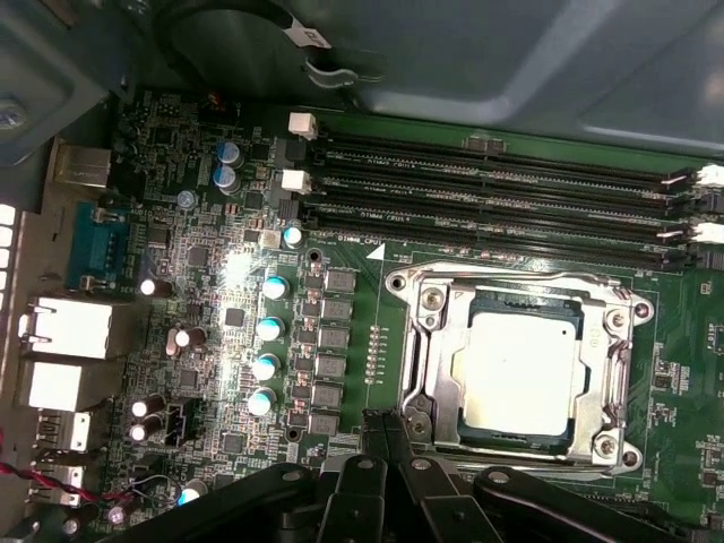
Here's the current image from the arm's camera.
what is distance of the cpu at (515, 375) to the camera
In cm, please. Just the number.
16.3
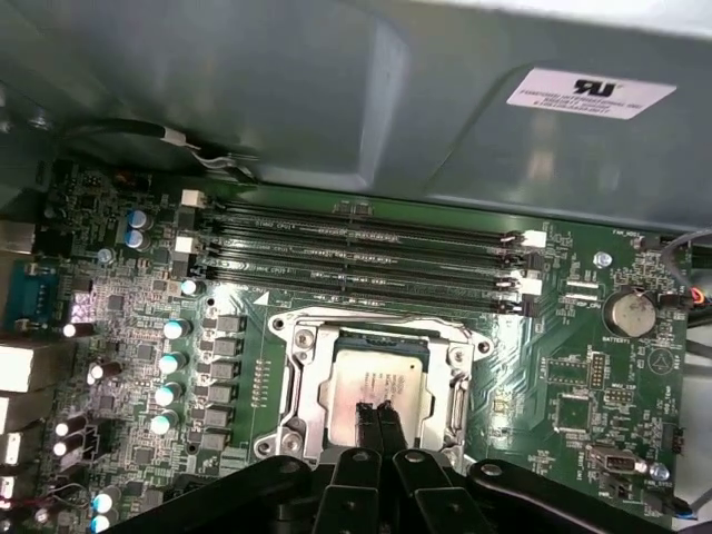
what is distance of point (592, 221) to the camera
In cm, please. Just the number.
20.8
